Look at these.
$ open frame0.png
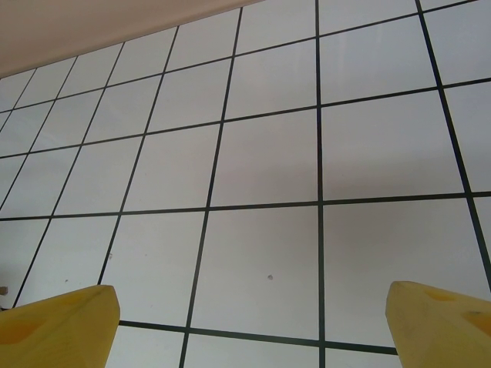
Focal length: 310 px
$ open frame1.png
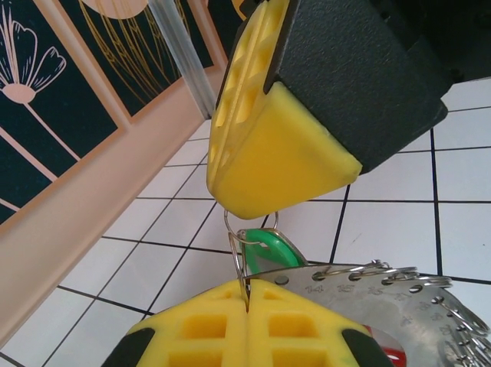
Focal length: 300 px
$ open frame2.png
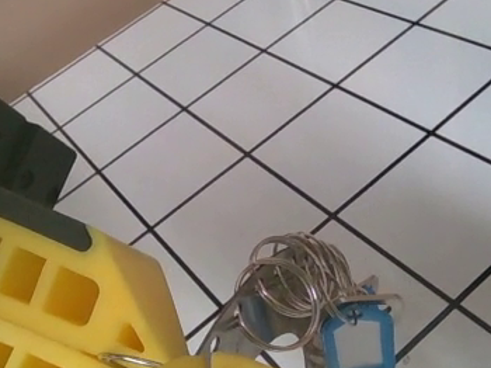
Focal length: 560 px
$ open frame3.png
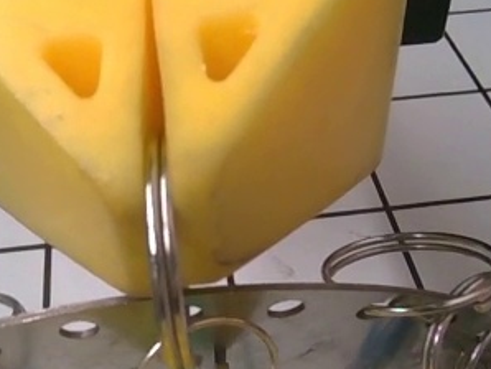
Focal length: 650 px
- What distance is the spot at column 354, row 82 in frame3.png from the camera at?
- 6.4 cm
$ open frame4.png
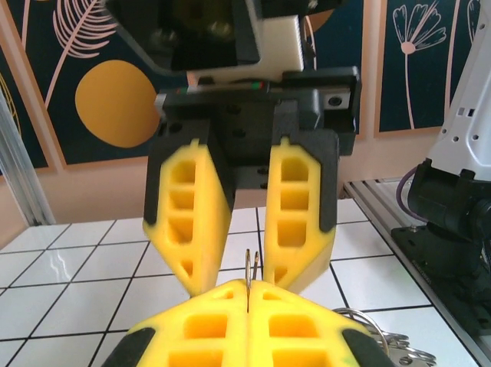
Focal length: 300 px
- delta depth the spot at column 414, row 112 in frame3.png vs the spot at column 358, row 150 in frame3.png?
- 38.6 cm
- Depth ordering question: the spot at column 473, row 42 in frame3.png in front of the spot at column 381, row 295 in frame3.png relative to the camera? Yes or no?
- No
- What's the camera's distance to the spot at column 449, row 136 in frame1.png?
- 41.6 cm
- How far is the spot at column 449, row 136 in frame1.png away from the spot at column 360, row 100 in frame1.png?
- 42.8 cm
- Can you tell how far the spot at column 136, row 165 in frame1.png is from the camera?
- 64.6 cm
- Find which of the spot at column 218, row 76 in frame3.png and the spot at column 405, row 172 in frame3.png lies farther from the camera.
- The spot at column 405, row 172 in frame3.png
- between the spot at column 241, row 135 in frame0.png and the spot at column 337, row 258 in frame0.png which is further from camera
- The spot at column 241, row 135 in frame0.png
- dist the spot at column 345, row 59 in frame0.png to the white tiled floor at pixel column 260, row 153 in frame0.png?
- 13.0 cm
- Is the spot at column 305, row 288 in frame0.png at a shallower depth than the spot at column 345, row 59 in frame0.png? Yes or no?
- Yes
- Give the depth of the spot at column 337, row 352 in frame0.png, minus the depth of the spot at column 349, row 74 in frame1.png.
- 11.5 cm
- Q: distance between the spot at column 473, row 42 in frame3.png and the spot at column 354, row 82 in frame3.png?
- 49.2 cm
